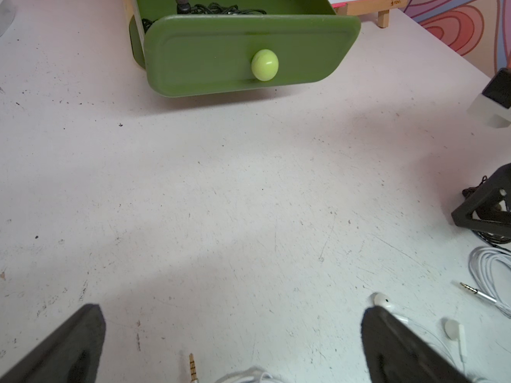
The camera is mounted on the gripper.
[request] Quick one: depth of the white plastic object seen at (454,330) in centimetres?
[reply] approximately 22.4 centimeters
